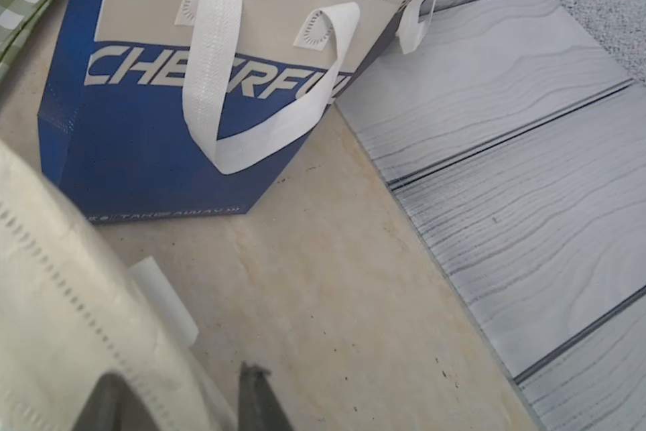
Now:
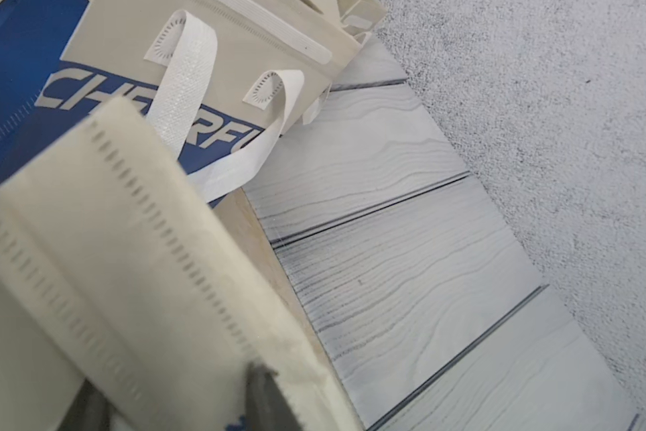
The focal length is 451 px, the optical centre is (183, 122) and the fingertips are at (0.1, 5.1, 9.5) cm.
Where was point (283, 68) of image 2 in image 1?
[332, 4]
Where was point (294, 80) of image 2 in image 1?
[347, 15]
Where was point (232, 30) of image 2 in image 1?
out of view
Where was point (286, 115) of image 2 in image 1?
[341, 54]
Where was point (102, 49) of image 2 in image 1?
[131, 24]
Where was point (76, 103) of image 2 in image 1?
[123, 76]
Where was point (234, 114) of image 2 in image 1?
[288, 61]
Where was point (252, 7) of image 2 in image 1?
out of view
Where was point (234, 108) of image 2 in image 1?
[287, 55]
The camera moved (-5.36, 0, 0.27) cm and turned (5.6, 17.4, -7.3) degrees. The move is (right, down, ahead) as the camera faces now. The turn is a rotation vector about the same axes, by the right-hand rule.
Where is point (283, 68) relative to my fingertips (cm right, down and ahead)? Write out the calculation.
In image 1: (332, 4)
Lens distortion: small
Without the rotation = (332, 4) rotated by (-5.6, -17.4, 7.3) degrees = (199, 65)
Shift in x = 199 − 283 = -84 px
Pixels from centre = 199 − 183 = 16 px
Depth = (focal length × move right − pixels from centre × move ahead) ÷ shift = (451 × (-5.36) − 16 × 0.27) ÷ (-84) = (-2417.36 − 4.32) ÷ (-84) = -2421.68 ÷ (-84) = 28.8 cm
Right of the camera ≈ 6.4 cm
Down from the camera ≈ -3.2 cm
From the fingertips = (right, down, depth) − fingertips = (6.4, -3.2, 28.8) − (0.1, 5.1, 9.5) = (6.3, -8.3, 19.3) cm
Would closing now pinch that exact spot? no
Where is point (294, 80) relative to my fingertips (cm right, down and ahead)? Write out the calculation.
In image 1: (347, 15)
Lens distortion: small
Without the rotation = (347, 15) rotated by (-5.6, -17.4, 7.3) degrees = (211, 78)
Shift in x = 211 − 294 = -83 px
Pixels from centre = 211 − 183 = 28 px
Depth = (focal length × move right − pixels from centre × move ahead) ÷ shift = (451 × (-5.36) − 28 × 0.27) ÷ (-83) = (-2417.36 − 7.56) ÷ (-83) = -2424.92 ÷ (-83) = 29.2 cm
Right of the camera ≈ 7.3 cm
Down from the camera ≈ -2.5 cm
From the fingertips = (right, down, depth) − fingertips = (7.3, -2.5, 29.2) − (0.1, 5.1, 9.5) = (7.2, -7.6, 19.7) cm
Would closing now pinch that exact spot? no
